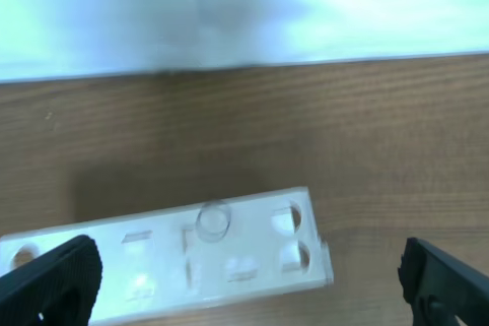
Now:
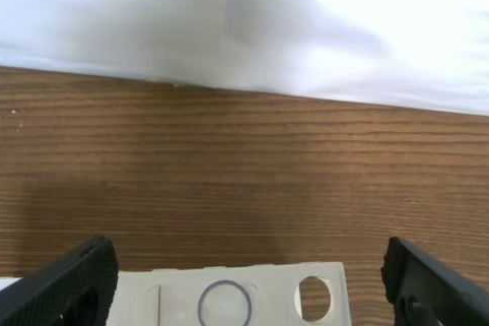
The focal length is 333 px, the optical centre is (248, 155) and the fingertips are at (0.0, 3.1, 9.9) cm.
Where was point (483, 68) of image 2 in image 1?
[446, 14]
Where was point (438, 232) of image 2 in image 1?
[412, 163]
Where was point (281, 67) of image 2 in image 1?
[258, 44]
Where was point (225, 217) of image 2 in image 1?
[230, 173]
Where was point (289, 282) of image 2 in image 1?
[268, 205]
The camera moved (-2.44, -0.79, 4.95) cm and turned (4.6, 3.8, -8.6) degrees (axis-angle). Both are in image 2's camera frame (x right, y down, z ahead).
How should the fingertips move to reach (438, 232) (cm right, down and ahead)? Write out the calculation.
In image 1: (412, 163)
Lens distortion: small
Corrected for the turn = (412, 163) rotated by (-4.6, -3.8, 8.6) degrees = (382, 211)
Shift in x = 382 - 438 = -56 px
Pixels from centre = 382 - 248 = 134 px
Depth = (focal length * move right - pixels from centre * move ahead) / shift = (333 * (-2.44) - 134 * 4.95) / (-56) = (-812.52 - 663.3) / (-56) = -1475.82 / (-56) = 26.4 cm
Right of the camera = (x - centre x) * depth / focal length = (438 - 248) * 26.4 / 333 = 15.1 cm
Down from the camera = (y - centre y) * depth / focal length = (232 - 155) * 26.4 / 333 = 6.1 cm
Offset = (right, down, depth) - fingertips = (15.1, 6.1, 26.4) - (0.0, 3.1, 9.9) = (15.1, 3.0, 16.5) cm
If I closed now, would that point be between the fingertips? no
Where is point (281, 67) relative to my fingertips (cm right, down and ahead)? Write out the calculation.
In image 1: (258, 44)
Lens distortion: small
Corrected for the turn = (258, 44) rotated by (-4.6, -3.8, 8.6) degrees = (250, 74)
Shift in x = 250 - 281 = -31 px
Pixels from centre = 250 - 248 = 2 px
Depth = (focal length * move right - pixels from centre * move ahead) / shift = (333 * (-2.44) - 2 * 4.95) / (-31) = (-812.52 - 9.9) / (-31) = -822.42 / (-31) = 26.5 cm
Right of the camera = (x - centre x) * depth / focal length = (281 - 248) * 26.5 / 333 = 2.6 cm
Down from the camera = (y - centre y) * depth / focal length = (67 - 155) * 26.5 / 333 = -7.0 cm
Offset = (right, down, depth) - fingertips = (2.6, -7.0, 26.5) - (0.0, 3.1, 9.9) = (2.6, -10.1, 16.6) cm
If I closed now, would that point be between the fingertips? no
